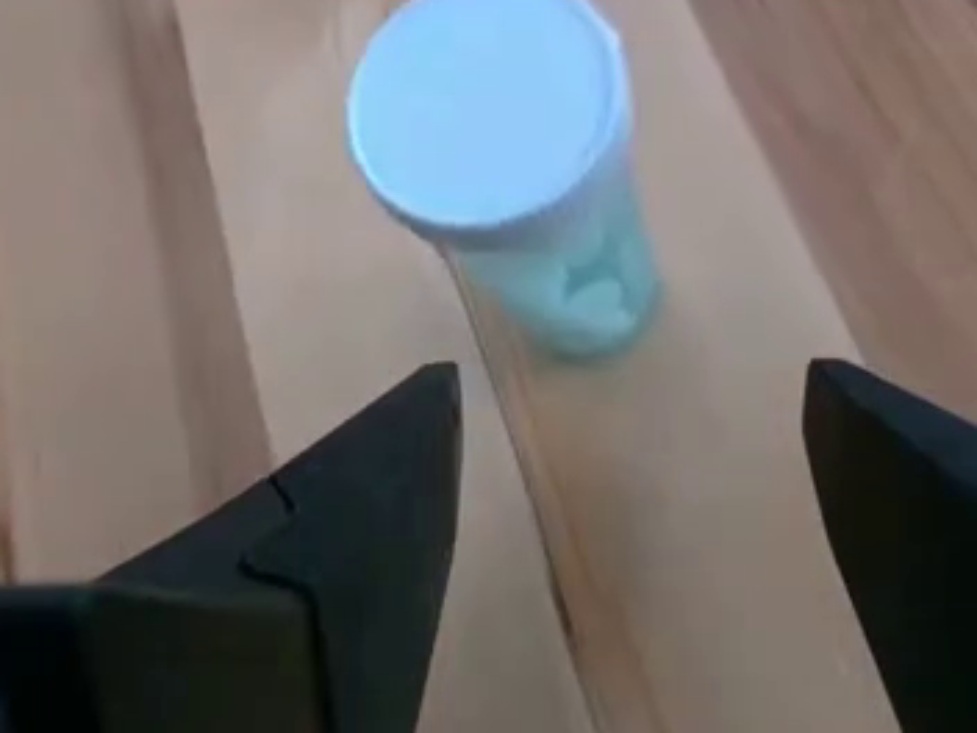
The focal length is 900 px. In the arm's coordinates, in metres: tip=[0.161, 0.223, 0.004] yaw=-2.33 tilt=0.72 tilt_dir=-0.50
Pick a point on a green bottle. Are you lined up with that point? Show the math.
Green bottle: pixel (503, 145)
Spot straight below the gripper: (671, 423)
Gap right in the picture ≈ -0.009 m
Gap up in the picture ≈ 0.018 m
Picture right, in the arm's axes = (cos(yaw), sin(yaw)) = (cos(-2.33), sin(-2.33)) = (-0.688, -0.725)
Picture up, in the arm's axes = (-sin(yaw), cos(yaw)) = (0.725, -0.688)
Move = gap right · picture right + gap up · picture up = -0.009 · (-0.688, -0.725) + 0.018 · (0.725, -0.688) = (0.019, -0.006) m
Target = tip + move = (0.161, 0.223) + (0.019, -0.006) = (0.180, 0.217) m
Distance to move = √(0.019² + (-0.006)²) = 0.01992 m
Lined up (within 0.02 m)? 0.01992 < 0.02, so yes
